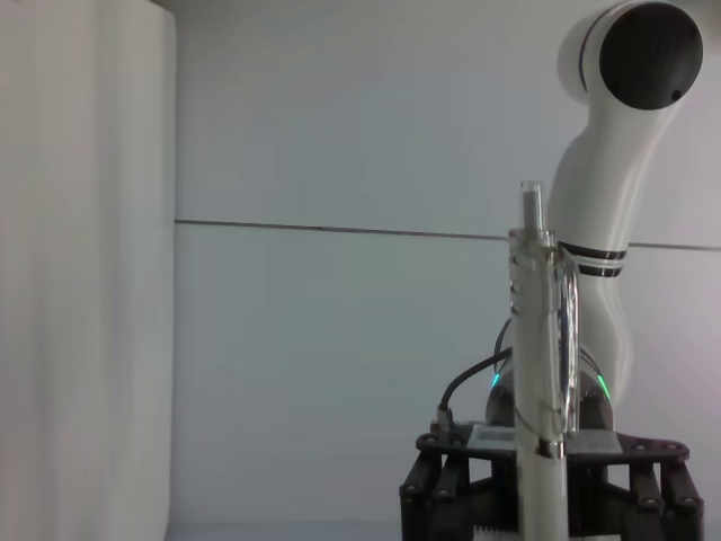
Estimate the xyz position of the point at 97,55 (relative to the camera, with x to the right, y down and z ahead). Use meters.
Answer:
(-0.158, -0.126, 0.402)

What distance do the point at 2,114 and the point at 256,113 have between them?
1.629 feet

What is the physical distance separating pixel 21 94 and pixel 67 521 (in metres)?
0.241

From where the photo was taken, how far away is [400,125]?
0.766m

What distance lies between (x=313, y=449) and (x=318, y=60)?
18.56 inches

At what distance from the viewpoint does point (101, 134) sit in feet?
1.394

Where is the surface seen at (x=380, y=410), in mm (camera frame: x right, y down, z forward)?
(15, 175, 859)

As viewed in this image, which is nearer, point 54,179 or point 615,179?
point 54,179

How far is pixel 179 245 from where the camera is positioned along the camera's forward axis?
2.573 ft

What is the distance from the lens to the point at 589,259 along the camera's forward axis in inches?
18.27

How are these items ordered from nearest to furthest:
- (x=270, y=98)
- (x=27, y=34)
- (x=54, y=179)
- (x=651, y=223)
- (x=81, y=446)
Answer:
(x=27, y=34)
(x=54, y=179)
(x=81, y=446)
(x=270, y=98)
(x=651, y=223)

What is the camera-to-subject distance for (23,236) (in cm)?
29.7

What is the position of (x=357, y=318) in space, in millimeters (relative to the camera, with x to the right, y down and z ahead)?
(-13, 56, 823)

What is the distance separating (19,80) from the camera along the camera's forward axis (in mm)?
282

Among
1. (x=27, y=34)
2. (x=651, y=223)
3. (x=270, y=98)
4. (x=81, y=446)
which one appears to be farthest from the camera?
(x=651, y=223)

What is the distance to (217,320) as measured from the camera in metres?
0.812

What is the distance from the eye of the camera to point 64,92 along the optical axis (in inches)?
13.51

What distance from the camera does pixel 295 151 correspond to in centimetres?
76.4

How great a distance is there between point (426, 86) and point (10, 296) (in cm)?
56.1

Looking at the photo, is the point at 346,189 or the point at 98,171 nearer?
the point at 98,171

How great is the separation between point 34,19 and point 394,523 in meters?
0.772

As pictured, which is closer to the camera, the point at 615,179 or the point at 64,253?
the point at 64,253

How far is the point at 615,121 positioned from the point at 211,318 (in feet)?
1.735
